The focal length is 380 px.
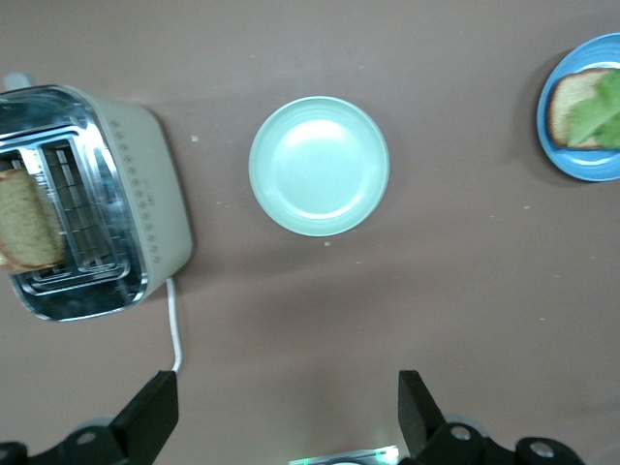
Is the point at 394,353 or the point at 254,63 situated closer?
the point at 254,63

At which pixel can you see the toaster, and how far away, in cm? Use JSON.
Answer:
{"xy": [146, 193], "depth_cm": 44.5}

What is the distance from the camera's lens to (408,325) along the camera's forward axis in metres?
0.62

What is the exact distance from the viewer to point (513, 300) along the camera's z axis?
0.61 metres

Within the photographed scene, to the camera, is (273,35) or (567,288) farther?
(567,288)

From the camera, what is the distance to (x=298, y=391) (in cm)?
64.7

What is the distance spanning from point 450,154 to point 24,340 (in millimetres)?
756

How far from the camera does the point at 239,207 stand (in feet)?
1.89

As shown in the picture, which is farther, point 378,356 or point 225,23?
point 378,356

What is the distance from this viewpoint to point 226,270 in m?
0.60

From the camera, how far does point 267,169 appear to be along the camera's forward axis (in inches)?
21.74

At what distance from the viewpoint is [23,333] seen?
2.043 ft

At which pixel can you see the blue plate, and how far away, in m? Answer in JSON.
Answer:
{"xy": [581, 164], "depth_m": 0.555}

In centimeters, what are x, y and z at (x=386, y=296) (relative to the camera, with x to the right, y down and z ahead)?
(11.8, 9.8, 60.9)

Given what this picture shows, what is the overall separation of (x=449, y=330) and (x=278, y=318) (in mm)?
284

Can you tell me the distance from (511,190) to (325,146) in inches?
11.56

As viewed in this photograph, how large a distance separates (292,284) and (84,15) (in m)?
0.49

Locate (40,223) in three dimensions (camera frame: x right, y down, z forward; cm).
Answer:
(-29.2, -1.4, 39.8)

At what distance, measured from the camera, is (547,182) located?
570 mm
